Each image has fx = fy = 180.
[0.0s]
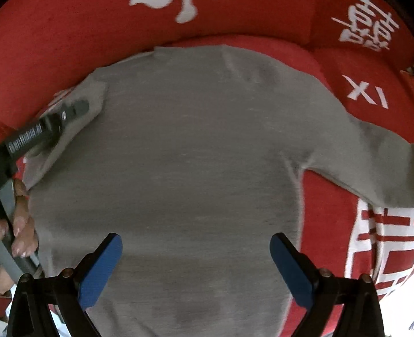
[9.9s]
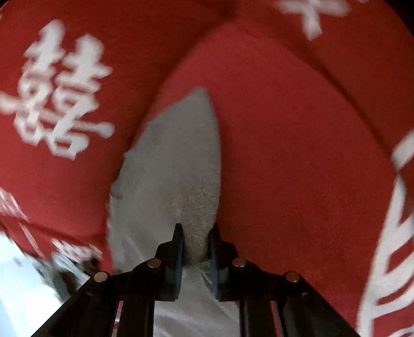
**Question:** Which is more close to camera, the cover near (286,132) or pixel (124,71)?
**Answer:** cover near (286,132)

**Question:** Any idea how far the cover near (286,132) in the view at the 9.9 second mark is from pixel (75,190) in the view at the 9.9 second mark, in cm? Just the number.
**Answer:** 40.5

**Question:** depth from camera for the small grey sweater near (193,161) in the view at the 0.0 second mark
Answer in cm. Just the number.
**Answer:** 16.1

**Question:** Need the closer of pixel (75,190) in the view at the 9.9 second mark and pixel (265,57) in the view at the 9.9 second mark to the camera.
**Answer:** pixel (265,57) in the view at the 9.9 second mark

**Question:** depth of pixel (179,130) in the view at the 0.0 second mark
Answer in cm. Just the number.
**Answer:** 17.4

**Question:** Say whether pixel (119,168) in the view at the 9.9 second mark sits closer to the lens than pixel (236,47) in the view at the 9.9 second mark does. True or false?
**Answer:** False.

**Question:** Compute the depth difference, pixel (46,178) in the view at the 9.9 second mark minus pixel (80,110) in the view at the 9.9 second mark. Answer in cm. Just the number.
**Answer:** 6.3

